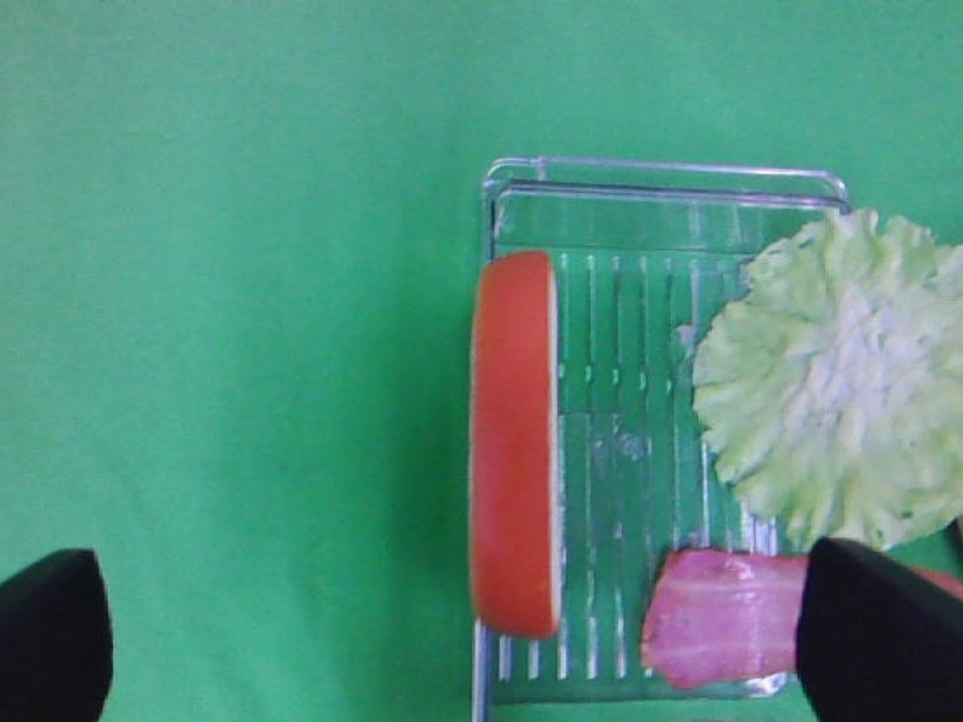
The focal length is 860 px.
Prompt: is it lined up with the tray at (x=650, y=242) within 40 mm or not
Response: No

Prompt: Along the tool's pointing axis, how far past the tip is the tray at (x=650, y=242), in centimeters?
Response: 24.0 cm

